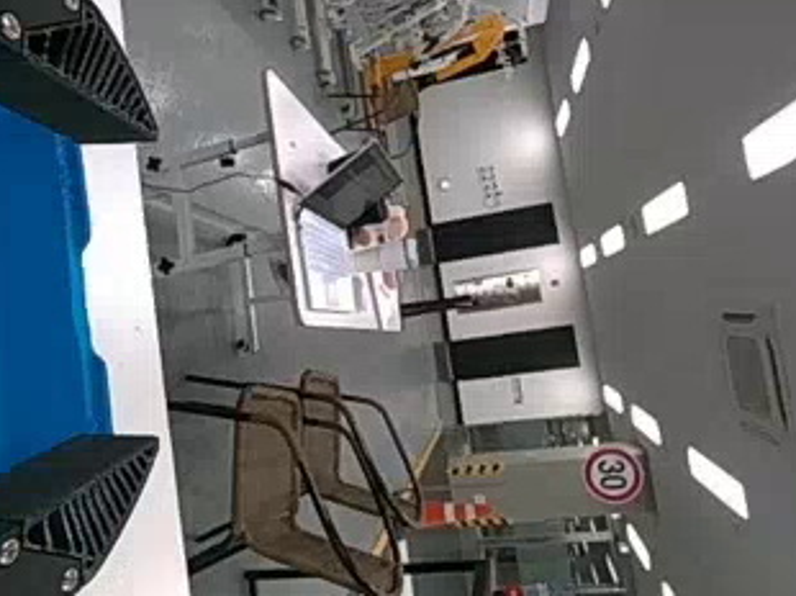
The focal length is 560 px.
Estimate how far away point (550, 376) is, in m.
8.992
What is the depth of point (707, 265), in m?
4.311
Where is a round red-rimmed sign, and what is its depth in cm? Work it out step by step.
Location: (612, 466)
Edge pixels: (584, 476), (643, 476)
Size in the image = 643 - 584 = 59 px
Actual size ≈ 46.0 cm
Depth = focal length * actual size / size in the image = 560 * 46.0 / 59 = 436.6 cm
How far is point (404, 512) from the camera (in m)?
1.826
